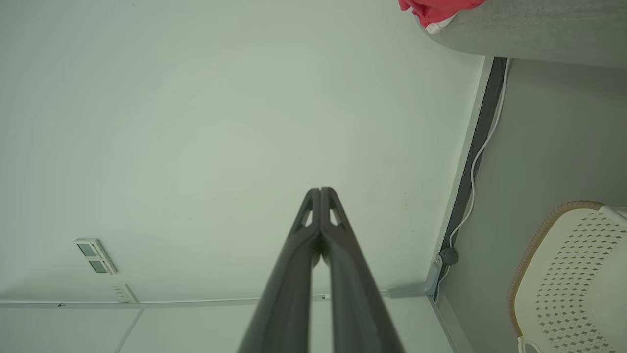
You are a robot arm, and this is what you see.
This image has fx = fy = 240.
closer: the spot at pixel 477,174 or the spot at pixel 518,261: spot at pixel 518,261
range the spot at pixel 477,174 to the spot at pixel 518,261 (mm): 239
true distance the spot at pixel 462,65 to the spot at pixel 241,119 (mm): 542
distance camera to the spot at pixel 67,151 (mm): 615
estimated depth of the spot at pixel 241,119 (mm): 599
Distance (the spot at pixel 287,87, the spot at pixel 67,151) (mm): 616
